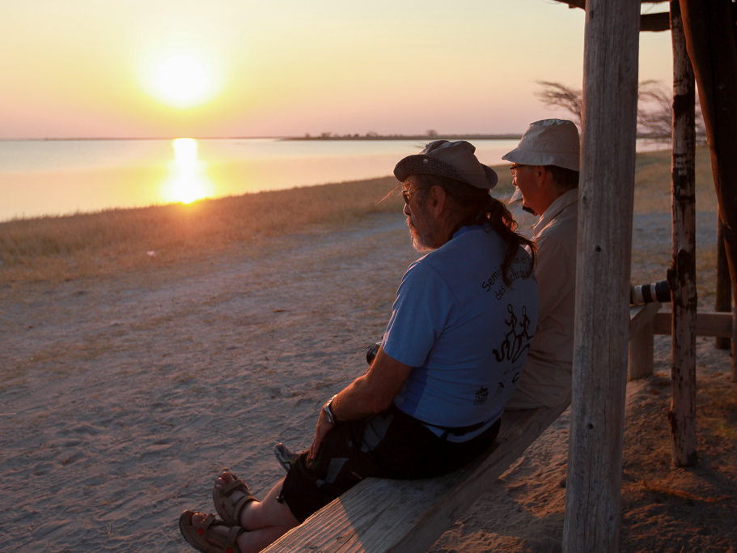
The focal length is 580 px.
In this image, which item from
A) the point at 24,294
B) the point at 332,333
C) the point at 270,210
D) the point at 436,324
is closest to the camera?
the point at 436,324

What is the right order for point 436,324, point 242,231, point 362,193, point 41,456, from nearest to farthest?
1. point 436,324
2. point 41,456
3. point 242,231
4. point 362,193

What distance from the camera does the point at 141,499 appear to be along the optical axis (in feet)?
10.9

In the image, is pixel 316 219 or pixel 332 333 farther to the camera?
pixel 316 219

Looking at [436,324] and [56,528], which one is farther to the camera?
[56,528]

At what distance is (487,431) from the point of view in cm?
221

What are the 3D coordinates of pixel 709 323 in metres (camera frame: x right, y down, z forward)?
(2.50, 0.34, 4.24)

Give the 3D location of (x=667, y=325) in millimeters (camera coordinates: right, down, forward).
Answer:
(2231, 361, 4314)

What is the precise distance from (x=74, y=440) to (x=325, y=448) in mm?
2599

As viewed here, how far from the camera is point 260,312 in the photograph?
708cm

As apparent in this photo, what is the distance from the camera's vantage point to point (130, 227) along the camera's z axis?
47.5 feet

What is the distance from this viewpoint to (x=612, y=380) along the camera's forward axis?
1.93 meters

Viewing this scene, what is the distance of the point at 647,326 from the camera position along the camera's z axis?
14.2 feet

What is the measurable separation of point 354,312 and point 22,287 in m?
5.44

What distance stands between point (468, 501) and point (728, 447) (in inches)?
81.3

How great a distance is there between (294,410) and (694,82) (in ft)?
10.9

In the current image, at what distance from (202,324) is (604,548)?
5.40 m

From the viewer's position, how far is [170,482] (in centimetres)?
349

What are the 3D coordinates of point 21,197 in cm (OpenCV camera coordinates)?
(-2158, -488, 3648)

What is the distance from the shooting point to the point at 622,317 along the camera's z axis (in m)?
1.89

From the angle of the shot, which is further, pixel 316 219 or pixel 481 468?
pixel 316 219

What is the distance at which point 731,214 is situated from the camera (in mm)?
3084

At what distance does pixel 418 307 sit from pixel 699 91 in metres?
2.10
